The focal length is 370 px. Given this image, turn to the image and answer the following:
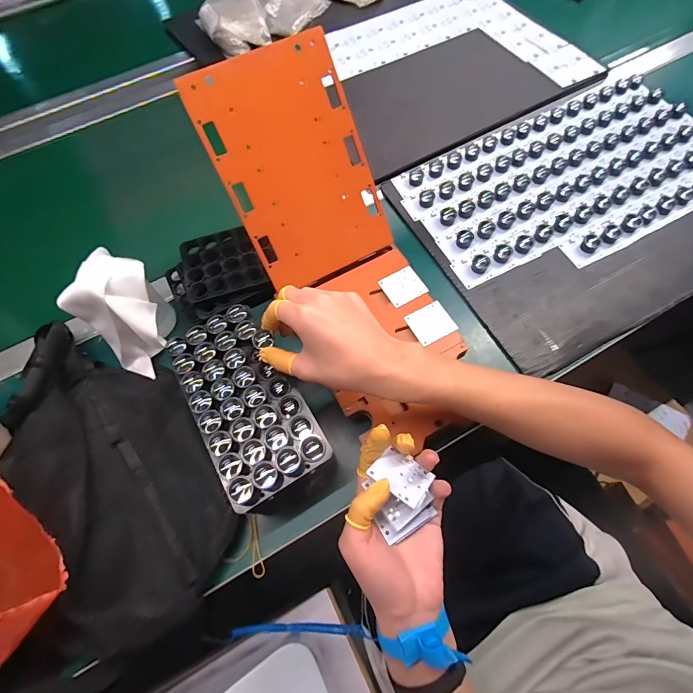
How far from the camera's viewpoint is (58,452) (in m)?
0.405

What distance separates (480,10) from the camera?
0.717 meters

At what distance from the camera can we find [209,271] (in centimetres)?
47.9

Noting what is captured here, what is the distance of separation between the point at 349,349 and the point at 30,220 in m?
0.753

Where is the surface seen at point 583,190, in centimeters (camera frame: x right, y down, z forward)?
(34.1, -22.4, 53.4)

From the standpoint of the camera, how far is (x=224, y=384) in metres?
0.369

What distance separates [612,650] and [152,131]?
991mm

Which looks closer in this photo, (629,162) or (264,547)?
(264,547)

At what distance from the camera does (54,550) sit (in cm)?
32.1

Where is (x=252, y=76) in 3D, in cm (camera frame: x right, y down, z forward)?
(-9.4, -27.0, 37.3)

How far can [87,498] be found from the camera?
383mm

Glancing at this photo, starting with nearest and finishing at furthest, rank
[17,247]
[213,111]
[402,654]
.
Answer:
[402,654]
[213,111]
[17,247]

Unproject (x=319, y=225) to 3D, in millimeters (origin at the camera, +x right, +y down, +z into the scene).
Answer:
(-32, -143, 440)

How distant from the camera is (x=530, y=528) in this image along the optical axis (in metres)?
0.473

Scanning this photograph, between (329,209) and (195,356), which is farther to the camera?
(329,209)

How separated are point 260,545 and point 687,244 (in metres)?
0.643

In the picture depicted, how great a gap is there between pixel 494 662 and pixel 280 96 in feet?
2.164

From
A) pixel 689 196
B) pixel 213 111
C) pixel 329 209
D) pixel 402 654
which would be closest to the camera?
pixel 402 654

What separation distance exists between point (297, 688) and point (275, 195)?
550 millimetres

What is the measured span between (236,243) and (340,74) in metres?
0.418

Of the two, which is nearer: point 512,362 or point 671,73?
point 512,362

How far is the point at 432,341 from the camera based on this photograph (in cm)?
42.4

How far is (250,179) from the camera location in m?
0.401
